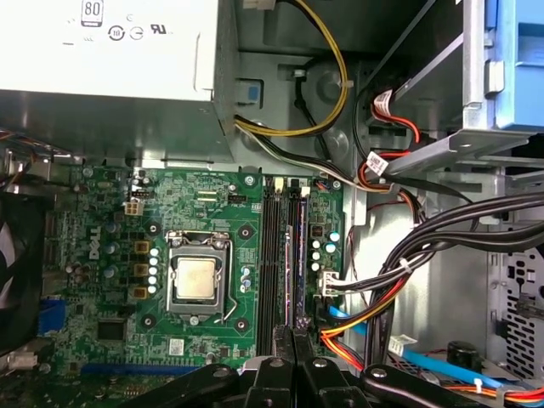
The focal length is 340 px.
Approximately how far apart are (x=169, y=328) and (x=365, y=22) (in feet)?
0.901

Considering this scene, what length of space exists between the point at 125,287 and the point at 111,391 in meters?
0.075

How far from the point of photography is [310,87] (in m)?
0.296

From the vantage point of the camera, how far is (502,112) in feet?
0.454

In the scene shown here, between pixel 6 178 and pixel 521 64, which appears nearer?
pixel 521 64

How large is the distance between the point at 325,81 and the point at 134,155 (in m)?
0.176

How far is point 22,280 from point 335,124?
259 millimetres

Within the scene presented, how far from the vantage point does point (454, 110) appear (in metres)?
0.239

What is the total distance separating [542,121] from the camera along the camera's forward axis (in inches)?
5.36

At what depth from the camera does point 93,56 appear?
136mm

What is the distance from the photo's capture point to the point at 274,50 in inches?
11.49

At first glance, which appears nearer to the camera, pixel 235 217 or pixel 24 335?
pixel 24 335

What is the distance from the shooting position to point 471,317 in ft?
0.997

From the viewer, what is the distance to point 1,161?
0.732 ft

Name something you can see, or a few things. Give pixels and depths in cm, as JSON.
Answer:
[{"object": "power supply", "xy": [101, 42], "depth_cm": 13.7}, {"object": "bare processor socket", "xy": [197, 276], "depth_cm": 26.8}, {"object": "long black memory sockets", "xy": [274, 256], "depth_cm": 27.3}]

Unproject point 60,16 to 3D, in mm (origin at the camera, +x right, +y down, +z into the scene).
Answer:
(-87, -78, 136)

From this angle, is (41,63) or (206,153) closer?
(41,63)

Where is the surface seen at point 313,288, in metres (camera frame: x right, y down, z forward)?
(0.033, 0.065, 0.271)
